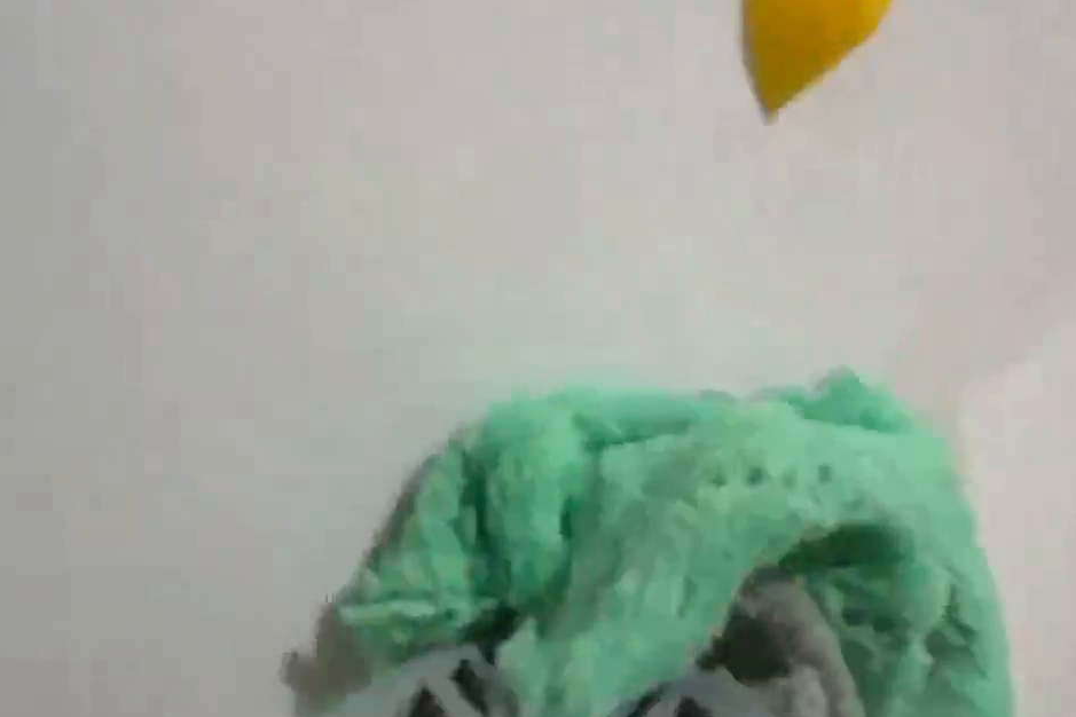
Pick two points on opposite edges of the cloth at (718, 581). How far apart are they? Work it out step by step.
Real size ≈ 6.7 cm
Edges: (377, 533), (1003, 622)
Size in the image = √((1003 − 377)² + (622 − 533)²) = 632 px
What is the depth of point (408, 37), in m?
0.102
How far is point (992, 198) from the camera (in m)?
0.199
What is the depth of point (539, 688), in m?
0.094
